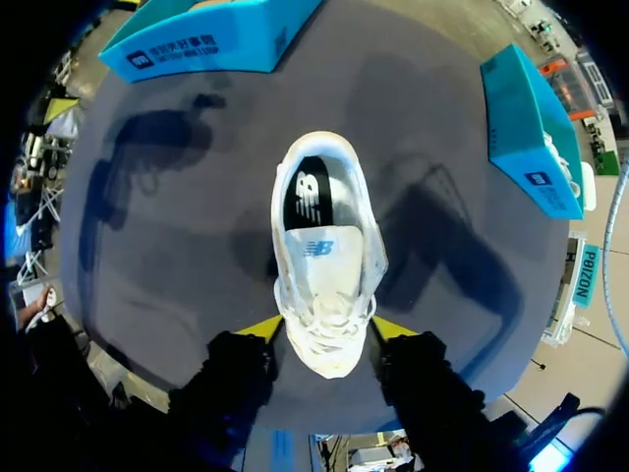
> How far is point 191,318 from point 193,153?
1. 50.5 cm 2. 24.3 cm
2.
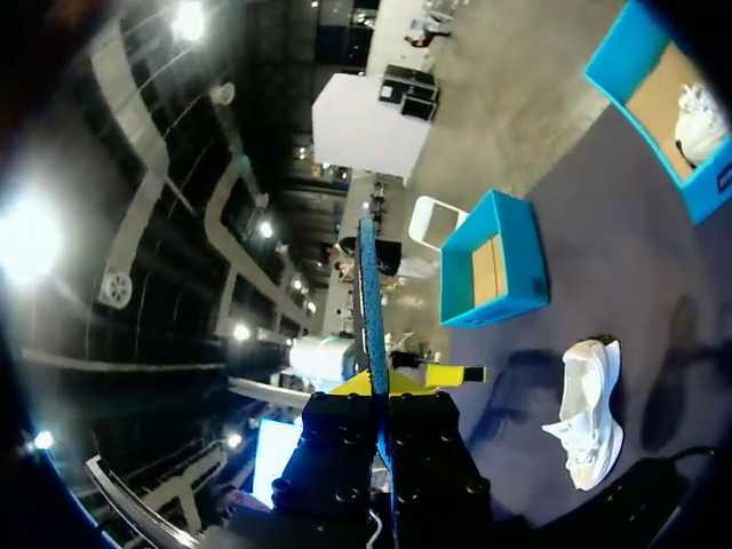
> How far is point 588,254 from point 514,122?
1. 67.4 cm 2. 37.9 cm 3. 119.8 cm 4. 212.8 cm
4.
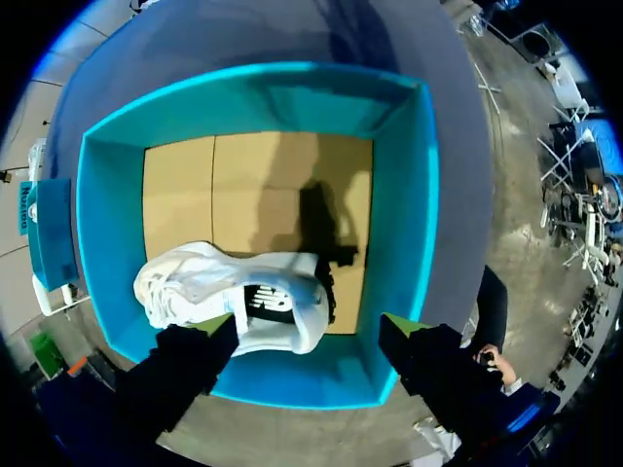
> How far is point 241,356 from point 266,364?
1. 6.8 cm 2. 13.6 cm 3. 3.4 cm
3.
